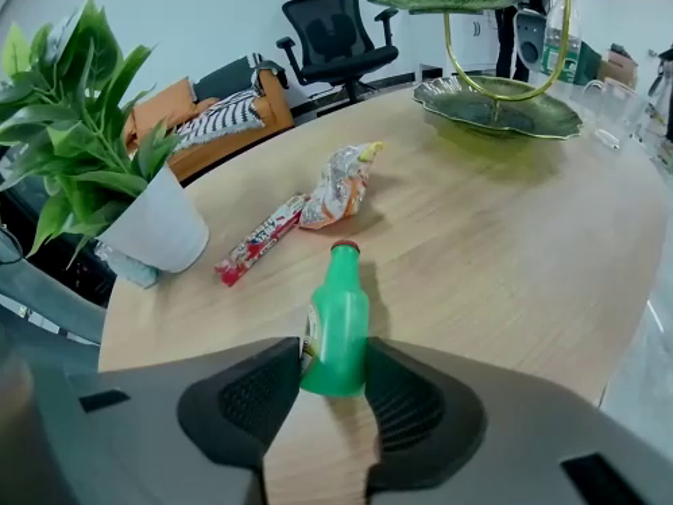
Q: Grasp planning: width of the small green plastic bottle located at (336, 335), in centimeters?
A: Best guess: 3.3 cm.
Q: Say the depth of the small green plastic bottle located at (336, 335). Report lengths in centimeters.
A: Roughly 9.9 cm from the viewpoint.
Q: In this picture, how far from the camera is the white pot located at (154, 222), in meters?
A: Roughly 0.154 m.
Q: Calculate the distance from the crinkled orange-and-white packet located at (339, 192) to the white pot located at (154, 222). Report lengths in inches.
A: The distance is about 6.9 in.
